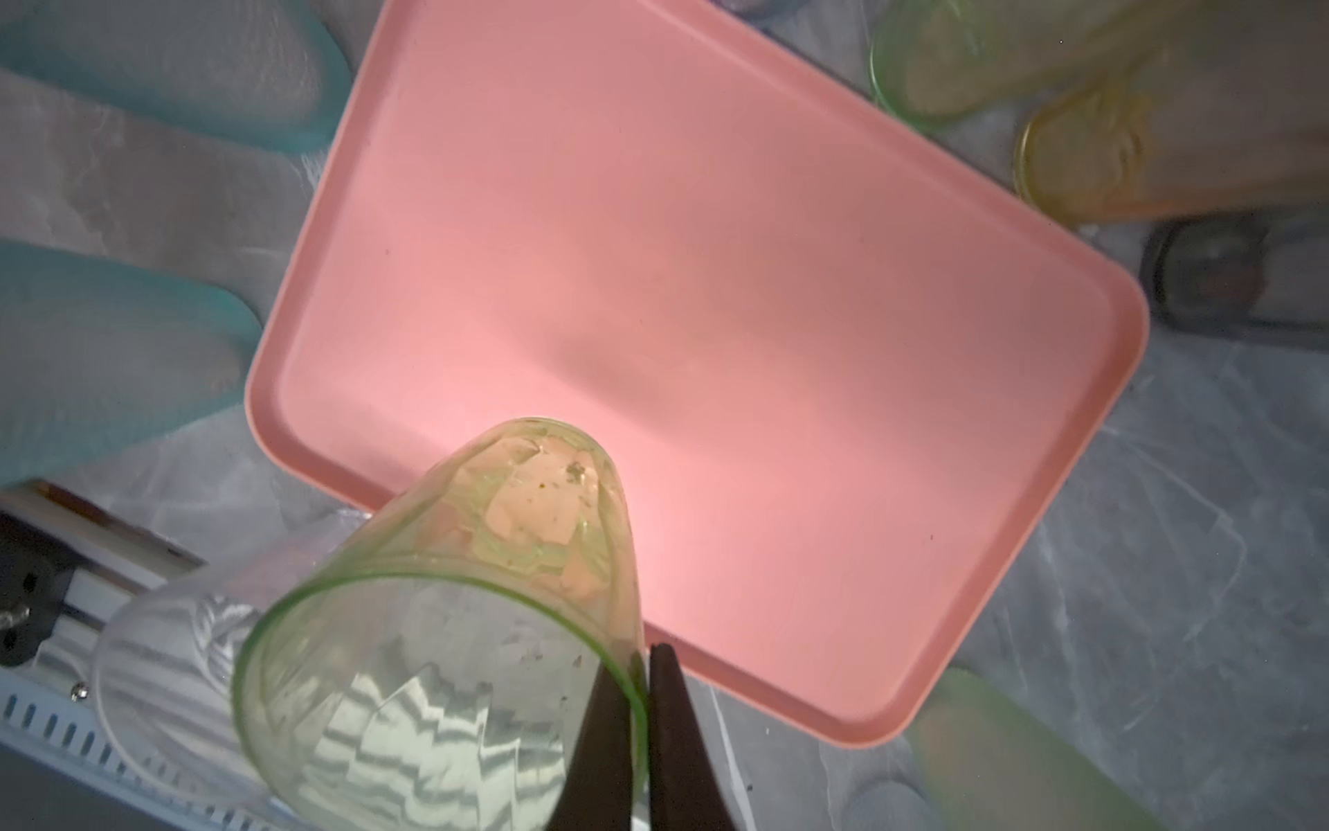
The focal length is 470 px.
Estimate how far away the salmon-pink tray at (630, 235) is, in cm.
22.7
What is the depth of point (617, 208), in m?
0.22
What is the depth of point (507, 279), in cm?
22.9
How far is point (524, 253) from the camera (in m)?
0.23
